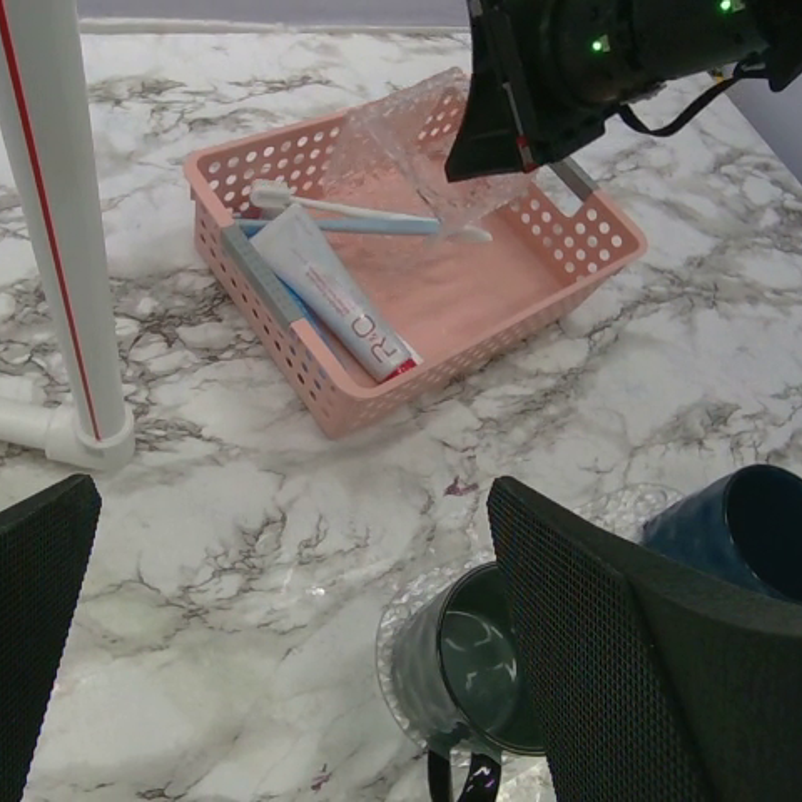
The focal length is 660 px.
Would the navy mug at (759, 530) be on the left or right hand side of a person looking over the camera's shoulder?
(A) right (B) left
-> A
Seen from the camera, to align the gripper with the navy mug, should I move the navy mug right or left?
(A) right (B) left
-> B
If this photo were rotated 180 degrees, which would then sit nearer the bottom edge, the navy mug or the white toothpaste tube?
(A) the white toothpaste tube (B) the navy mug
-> A
